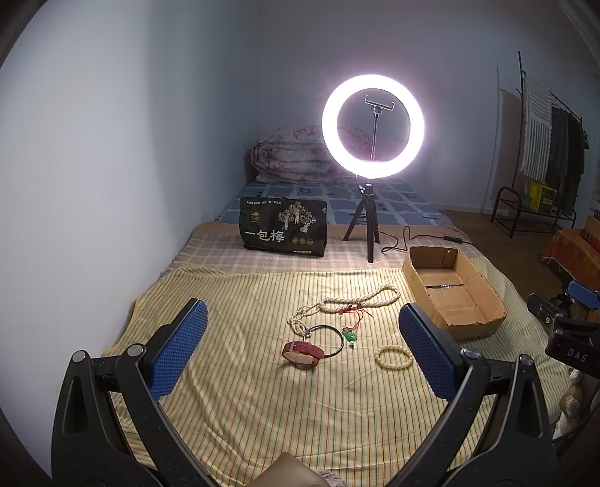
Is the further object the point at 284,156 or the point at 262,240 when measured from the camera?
the point at 284,156

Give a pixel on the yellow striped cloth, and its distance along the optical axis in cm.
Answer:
(243, 393), 28.0 cm

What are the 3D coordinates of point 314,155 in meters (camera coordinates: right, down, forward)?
(0.078, -0.465, 1.272)

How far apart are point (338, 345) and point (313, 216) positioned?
33.0 cm

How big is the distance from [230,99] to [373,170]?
0.819 m

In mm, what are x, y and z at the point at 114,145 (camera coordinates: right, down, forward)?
(-373, -182, 325)

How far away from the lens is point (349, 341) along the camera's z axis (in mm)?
371

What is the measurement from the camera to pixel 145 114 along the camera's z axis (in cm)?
40.0

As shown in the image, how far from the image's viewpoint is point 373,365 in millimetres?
322

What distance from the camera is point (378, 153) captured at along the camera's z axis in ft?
1.745

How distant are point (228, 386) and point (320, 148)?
122.5 cm

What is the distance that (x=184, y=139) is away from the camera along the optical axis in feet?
1.992

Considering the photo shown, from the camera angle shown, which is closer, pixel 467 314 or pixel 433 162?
pixel 467 314

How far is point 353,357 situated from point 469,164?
7.223ft

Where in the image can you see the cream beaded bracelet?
[393,357]

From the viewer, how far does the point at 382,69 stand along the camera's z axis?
4.556 feet

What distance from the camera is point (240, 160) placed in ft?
3.905

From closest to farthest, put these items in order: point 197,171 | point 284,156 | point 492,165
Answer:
point 197,171, point 284,156, point 492,165

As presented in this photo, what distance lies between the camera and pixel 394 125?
0.490m
